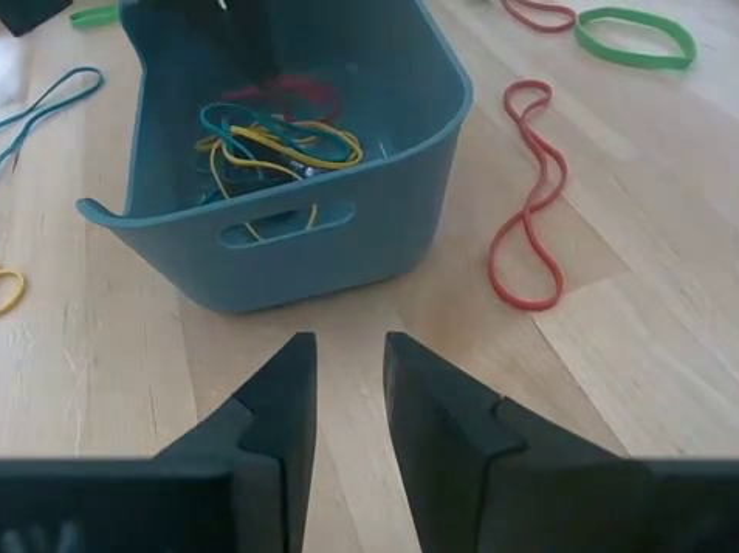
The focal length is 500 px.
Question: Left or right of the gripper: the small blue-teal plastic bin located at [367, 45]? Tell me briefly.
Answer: Confirmed: right.

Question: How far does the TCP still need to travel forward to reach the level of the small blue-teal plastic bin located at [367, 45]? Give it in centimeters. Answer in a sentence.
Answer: That'd be 23.2 cm.

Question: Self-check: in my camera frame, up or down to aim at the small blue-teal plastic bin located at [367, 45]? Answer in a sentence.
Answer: Move the hand up.

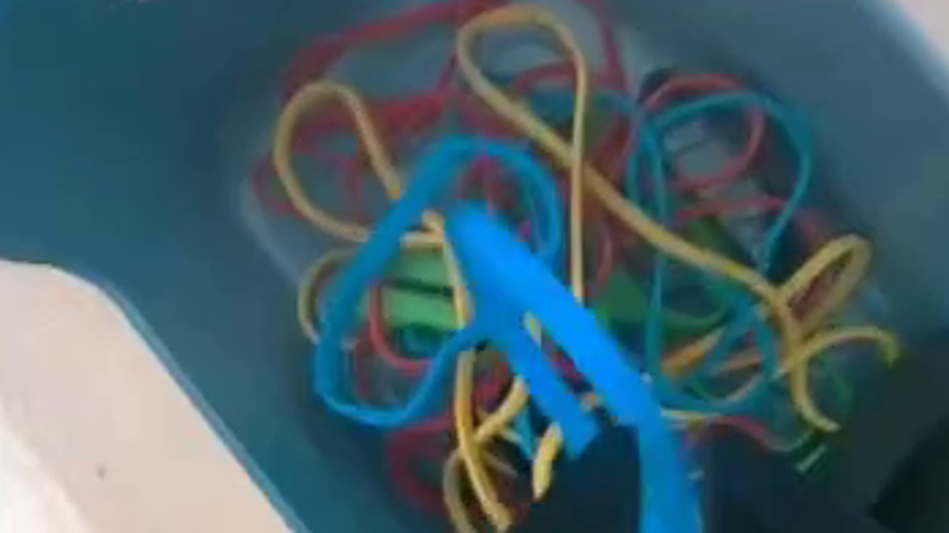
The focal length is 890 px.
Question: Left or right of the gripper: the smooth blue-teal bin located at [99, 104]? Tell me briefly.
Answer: Confirmed: left.

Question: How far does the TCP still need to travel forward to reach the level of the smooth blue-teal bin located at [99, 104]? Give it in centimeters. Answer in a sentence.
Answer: That'd be 8.4 cm.

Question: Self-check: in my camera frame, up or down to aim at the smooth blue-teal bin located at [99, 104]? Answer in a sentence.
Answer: Move the hand up.

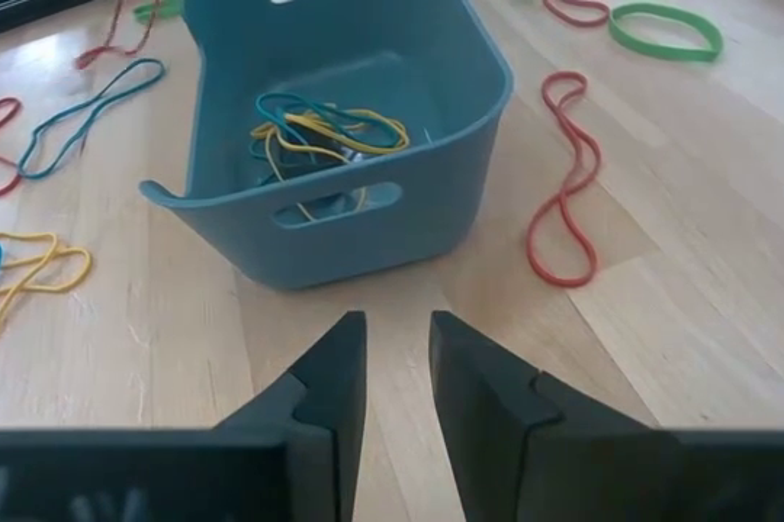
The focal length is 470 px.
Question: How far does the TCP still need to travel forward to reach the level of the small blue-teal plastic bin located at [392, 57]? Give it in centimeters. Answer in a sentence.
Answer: That'd be 25.0 cm.

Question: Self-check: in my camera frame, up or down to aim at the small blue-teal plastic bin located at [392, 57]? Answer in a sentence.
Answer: Move the hand up.

